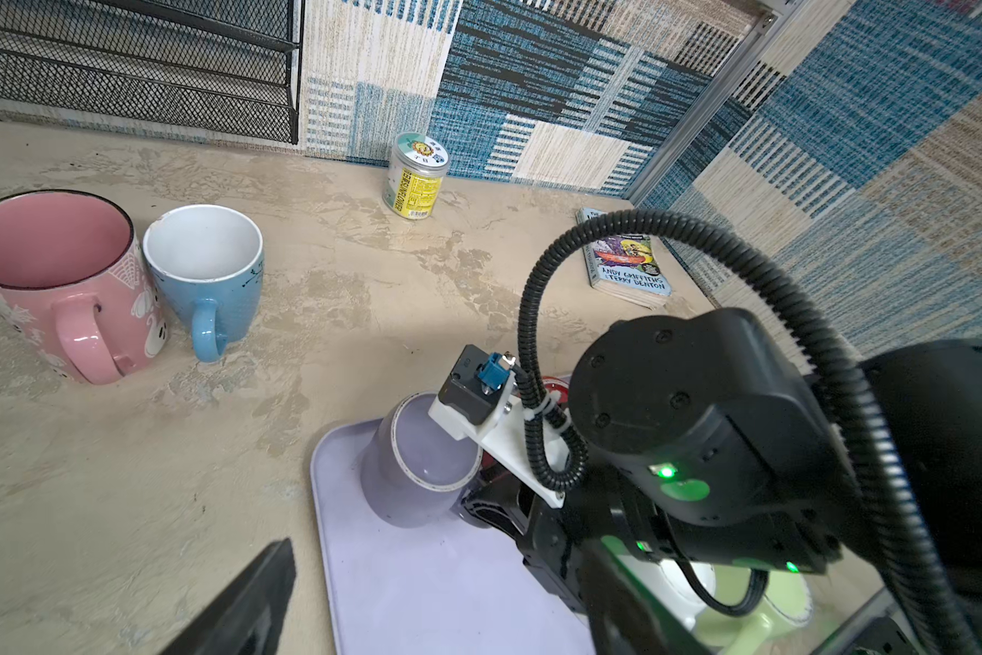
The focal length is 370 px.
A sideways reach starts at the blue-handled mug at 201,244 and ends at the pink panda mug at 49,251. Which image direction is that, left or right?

left

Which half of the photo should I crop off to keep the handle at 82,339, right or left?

right

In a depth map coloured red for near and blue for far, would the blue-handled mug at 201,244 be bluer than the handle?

yes

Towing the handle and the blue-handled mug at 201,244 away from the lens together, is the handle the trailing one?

yes

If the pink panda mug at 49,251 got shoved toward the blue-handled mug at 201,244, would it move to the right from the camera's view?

yes

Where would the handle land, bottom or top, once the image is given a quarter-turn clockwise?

top

